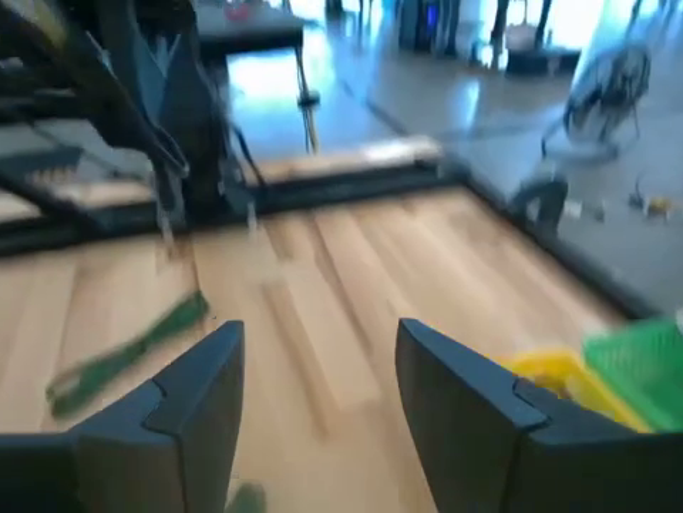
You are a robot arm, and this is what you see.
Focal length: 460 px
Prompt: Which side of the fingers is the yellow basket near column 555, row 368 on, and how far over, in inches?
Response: Right by 7.4 in

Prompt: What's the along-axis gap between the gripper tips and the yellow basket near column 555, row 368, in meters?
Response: 0.187 m

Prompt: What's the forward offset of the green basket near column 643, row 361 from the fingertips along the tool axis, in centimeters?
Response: 21.5 cm

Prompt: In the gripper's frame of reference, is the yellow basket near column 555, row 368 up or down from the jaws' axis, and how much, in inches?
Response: Down by 5.3 in

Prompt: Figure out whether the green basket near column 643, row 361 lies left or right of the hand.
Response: Right

